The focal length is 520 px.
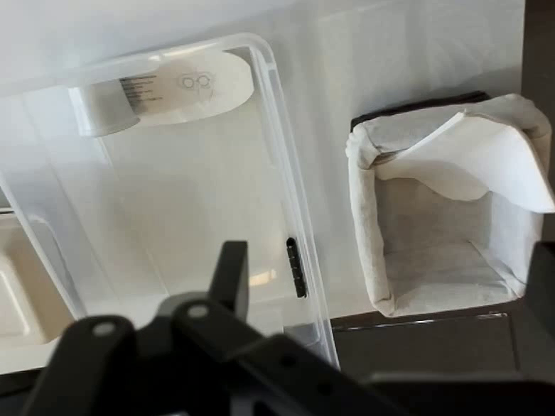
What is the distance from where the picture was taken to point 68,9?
0.414 m

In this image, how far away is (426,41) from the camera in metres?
0.437

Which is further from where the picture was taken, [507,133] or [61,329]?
[61,329]

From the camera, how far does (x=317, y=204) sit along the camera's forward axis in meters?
0.506

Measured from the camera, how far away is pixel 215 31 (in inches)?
16.77

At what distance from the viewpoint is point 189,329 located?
0.109 meters

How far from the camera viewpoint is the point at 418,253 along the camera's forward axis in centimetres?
52.4

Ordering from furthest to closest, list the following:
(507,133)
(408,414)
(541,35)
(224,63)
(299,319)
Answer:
(541,35) → (299,319) → (224,63) → (507,133) → (408,414)

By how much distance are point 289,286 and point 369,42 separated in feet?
0.867

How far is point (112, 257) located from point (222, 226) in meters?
0.117

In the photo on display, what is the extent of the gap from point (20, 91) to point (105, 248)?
16.6cm

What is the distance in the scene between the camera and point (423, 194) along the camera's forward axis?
0.497 m

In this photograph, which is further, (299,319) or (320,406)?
(299,319)

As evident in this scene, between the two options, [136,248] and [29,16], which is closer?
[29,16]

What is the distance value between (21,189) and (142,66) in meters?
0.174

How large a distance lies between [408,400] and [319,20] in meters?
0.383

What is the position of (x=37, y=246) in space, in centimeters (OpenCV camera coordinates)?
(-20.7, 3.4, 45.5)

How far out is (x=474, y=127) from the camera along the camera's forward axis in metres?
0.377

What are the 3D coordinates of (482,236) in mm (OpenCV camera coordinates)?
(206, 28, 519)

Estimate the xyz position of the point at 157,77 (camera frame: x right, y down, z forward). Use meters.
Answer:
(-0.099, -0.108, 0.433)

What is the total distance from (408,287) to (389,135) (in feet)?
0.564

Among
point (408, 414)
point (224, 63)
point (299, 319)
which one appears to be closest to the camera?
point (408, 414)

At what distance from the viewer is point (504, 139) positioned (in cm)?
39.1
